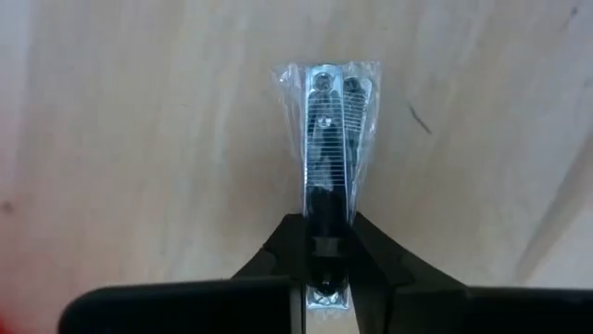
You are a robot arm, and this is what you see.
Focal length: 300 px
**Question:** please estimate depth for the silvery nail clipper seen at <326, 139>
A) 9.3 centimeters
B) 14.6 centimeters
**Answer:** A) 9.3 centimeters

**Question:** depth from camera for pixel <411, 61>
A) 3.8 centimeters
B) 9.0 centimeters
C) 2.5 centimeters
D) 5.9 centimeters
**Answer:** B) 9.0 centimeters

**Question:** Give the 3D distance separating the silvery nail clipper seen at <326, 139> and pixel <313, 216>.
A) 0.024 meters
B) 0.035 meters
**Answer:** A) 0.024 meters

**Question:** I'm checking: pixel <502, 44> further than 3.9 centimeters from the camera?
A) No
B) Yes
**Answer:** B) Yes

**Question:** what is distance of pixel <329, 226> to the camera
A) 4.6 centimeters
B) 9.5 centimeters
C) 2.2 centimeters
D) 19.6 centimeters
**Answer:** B) 9.5 centimeters

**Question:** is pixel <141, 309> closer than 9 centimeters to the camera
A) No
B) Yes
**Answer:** B) Yes

